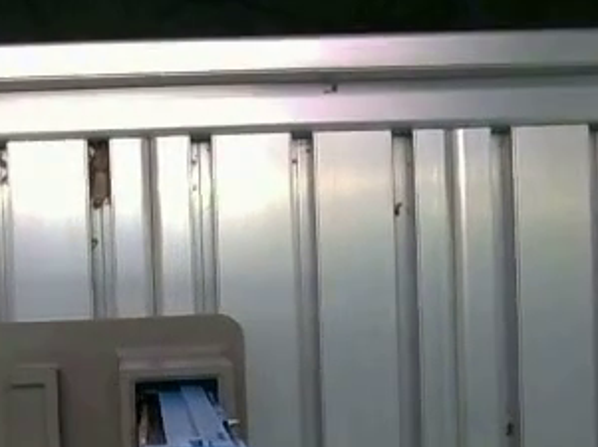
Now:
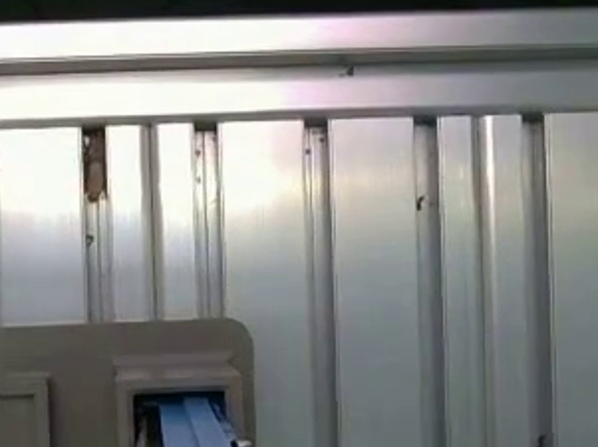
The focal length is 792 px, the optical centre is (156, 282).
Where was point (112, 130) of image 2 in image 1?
[115, 142]
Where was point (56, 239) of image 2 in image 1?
[64, 242]
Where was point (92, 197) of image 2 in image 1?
[96, 203]
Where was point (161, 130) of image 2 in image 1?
[160, 142]
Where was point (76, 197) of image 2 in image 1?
[82, 204]
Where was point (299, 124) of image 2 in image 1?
[286, 136]
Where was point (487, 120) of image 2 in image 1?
[459, 133]
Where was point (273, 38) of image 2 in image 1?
[263, 58]
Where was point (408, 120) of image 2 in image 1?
[386, 133]
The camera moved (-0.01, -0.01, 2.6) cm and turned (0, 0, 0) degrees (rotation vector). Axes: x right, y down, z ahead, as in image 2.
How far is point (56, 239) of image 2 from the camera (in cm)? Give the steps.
Match in image 1: (64, 242)
Lens distortion: small
Without the rotation = (64, 242) rotated by (0, 0, 0) degrees = (64, 242)
Shift in x = 64 - 56 = 8 px, too small to triangulate
Depth ≈ 28.1 cm
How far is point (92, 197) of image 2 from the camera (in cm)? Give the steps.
Match in image 1: (96, 203)
Lens distortion: small
Without the rotation = (96, 203) rotated by (0, 0, 0) degrees = (96, 203)
Shift in y = 203 - 197 = 6 px, too small to triangulate
Depth ≈ 28.4 cm
